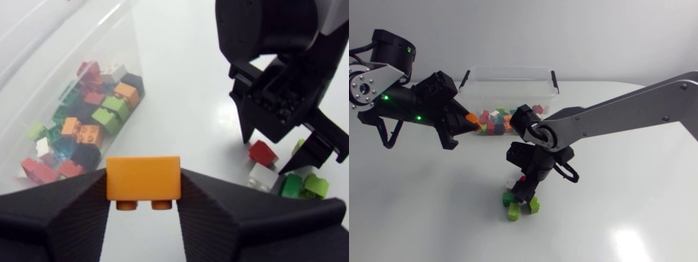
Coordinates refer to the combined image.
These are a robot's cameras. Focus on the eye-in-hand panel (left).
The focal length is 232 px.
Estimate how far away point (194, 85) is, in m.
0.376
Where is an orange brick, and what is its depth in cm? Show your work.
Position in the image: (143, 175)
Endpoints: (143, 156), (143, 201)
Apparent size = 201 - 156 = 45 px
Physical size ≈ 1.9 cm
Distance from the camera = focal length · physical size / apparent size = 232 · 1.9 / 45 = 9.8 cm
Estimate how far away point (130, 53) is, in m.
0.311
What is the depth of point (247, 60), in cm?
13.9
